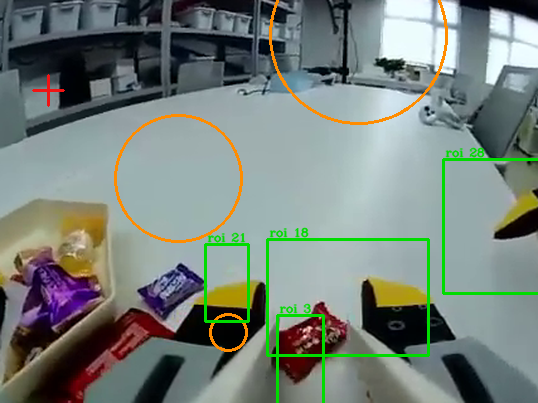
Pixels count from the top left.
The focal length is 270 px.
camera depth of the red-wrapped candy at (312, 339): 0.12 metres
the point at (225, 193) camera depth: 0.29 metres
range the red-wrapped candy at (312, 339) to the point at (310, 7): 5.66 metres
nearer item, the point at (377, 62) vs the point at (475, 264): the point at (475, 264)
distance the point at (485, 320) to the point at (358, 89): 1.34 metres
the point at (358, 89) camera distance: 1.24 metres
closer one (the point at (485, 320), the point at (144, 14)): the point at (485, 320)
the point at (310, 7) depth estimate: 4.21 metres
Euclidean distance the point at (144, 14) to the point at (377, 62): 3.03 metres
